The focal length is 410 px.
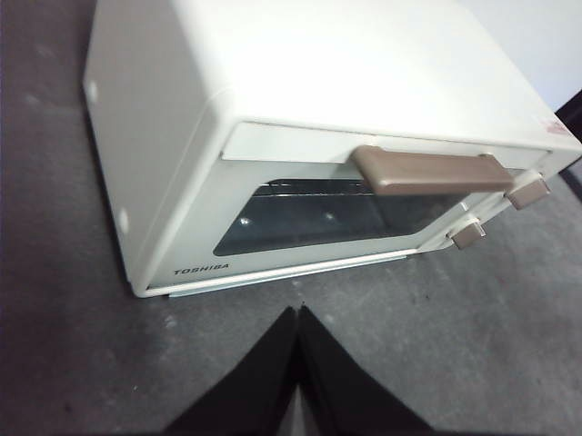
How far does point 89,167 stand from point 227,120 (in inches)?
9.54

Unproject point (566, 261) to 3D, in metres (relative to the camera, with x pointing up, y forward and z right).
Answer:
(-0.072, 0.702, 0.453)

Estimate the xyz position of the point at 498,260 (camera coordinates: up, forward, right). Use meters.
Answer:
(-0.060, 0.597, 0.289)

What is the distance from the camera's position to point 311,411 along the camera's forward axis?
0.297 feet

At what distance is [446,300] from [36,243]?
0.417 metres

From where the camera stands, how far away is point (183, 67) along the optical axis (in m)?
0.188

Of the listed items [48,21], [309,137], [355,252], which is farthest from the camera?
[48,21]

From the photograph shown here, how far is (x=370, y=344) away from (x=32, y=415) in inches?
10.69

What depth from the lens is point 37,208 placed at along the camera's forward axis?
314 mm

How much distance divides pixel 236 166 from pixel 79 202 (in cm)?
20.1

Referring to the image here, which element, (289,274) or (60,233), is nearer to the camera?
(60,233)

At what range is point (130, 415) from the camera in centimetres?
26.6

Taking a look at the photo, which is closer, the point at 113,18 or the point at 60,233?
the point at 113,18

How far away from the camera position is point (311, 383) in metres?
0.088

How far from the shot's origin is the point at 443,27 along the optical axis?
0.361 metres

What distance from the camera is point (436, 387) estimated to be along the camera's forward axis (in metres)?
0.403

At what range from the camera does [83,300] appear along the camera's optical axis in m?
0.292
